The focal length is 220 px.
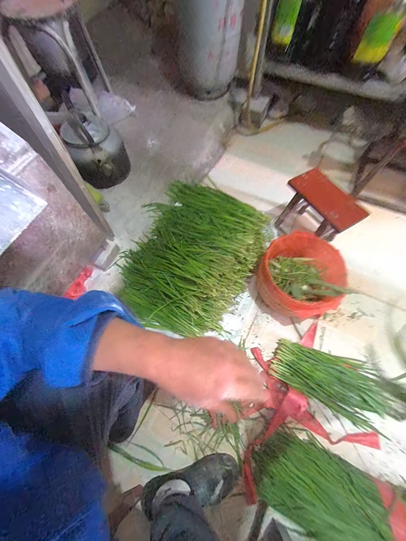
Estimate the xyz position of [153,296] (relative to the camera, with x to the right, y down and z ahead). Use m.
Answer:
(-0.189, 0.101, 0.835)

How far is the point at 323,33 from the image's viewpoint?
973mm

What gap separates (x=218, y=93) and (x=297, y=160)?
23.81 inches

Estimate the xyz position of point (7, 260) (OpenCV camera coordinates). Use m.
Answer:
(-0.493, -0.025, 0.548)

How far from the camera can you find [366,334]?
0.81 metres

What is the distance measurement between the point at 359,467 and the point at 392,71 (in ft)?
5.02

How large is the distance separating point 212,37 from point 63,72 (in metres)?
0.72

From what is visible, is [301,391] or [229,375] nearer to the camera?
[229,375]

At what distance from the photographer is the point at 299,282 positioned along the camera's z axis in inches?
32.34

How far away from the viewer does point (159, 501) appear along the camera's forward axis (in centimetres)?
56.3

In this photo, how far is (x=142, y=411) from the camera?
2.409ft

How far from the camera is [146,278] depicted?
867 millimetres

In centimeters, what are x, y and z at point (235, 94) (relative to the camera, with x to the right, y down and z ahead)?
(19.0, -104.7, 128.8)

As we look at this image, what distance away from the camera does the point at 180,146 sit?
1167 mm

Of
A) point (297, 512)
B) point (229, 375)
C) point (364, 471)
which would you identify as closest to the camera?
point (229, 375)

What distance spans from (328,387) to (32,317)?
85.7cm

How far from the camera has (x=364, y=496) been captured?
0.56 metres

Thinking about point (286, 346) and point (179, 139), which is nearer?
point (286, 346)

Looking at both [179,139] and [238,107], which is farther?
[238,107]

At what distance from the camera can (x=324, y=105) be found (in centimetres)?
119.7

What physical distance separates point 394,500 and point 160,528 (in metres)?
0.59

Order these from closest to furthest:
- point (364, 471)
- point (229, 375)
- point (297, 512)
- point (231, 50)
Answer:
point (229, 375)
point (297, 512)
point (364, 471)
point (231, 50)

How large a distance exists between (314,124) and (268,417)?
1.52 metres
